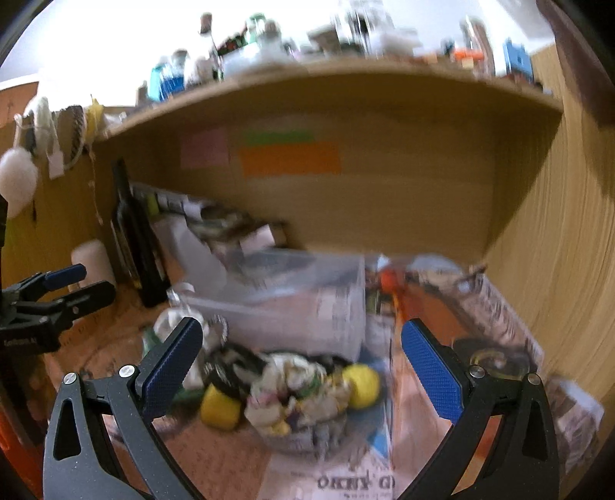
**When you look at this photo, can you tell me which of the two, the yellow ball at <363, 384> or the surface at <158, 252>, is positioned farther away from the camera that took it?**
I think the surface at <158, 252>.

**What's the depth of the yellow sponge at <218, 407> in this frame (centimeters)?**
The camera is 17.8 centimeters from the yellow sponge at <218, 407>.

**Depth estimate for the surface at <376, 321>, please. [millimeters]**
Its depth is about 341 millimeters.

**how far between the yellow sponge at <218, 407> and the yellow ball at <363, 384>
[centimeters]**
~14.1 centimeters

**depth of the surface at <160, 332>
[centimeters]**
Maybe 23.1 centimeters.

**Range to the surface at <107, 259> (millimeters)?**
346 millimeters, roughly.

